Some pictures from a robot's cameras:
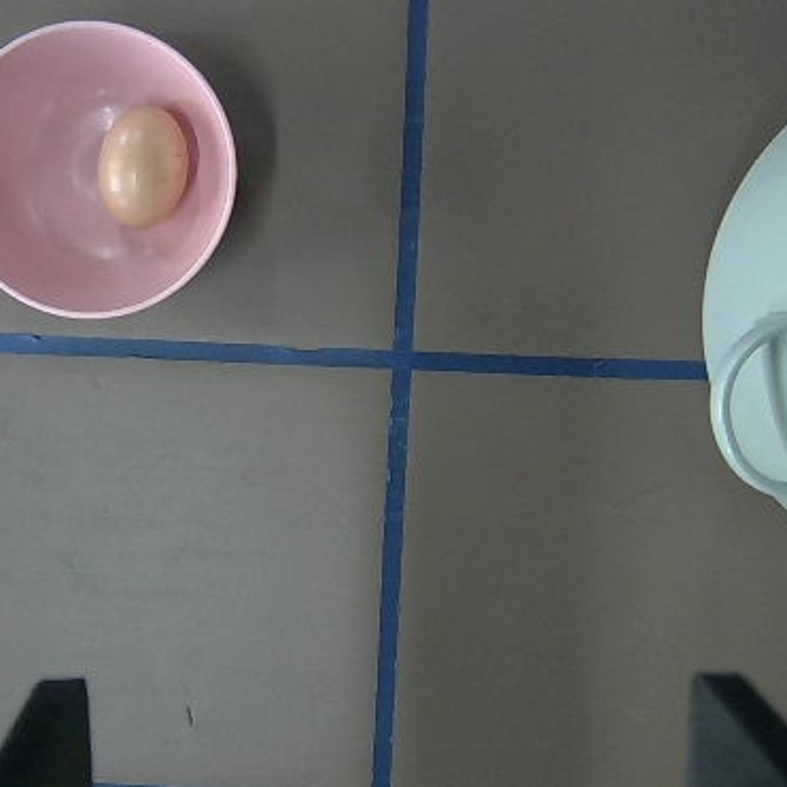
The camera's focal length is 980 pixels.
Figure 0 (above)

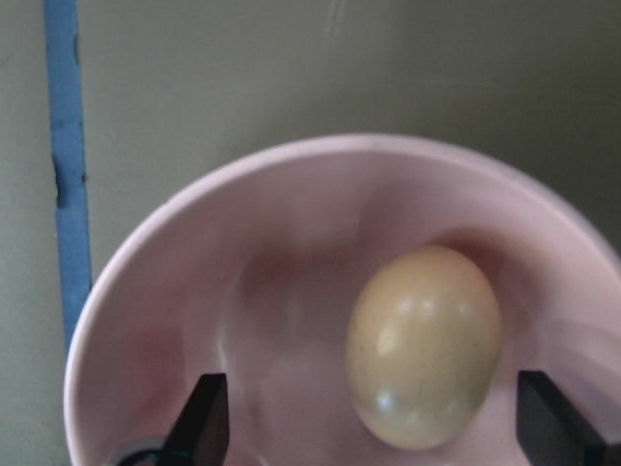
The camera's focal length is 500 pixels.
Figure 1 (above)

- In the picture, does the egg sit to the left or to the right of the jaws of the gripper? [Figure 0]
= left
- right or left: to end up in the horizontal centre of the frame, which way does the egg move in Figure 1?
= left
